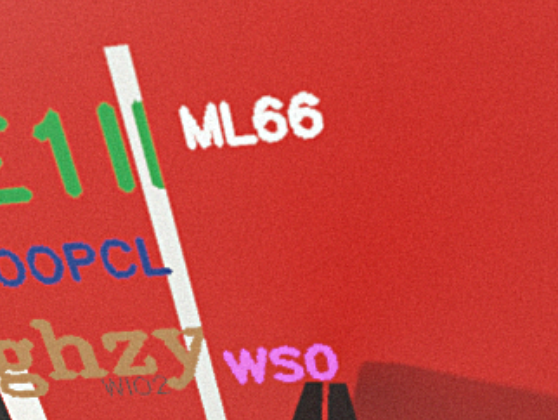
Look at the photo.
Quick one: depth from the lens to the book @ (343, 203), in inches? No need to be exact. 5 inches.
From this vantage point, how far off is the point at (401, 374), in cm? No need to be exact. 14 centimeters.
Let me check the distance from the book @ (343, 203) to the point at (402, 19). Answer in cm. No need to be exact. 3 centimeters.
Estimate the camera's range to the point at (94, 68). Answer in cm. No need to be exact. 12 centimeters.
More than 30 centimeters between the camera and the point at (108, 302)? No.
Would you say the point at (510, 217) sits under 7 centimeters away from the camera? No.
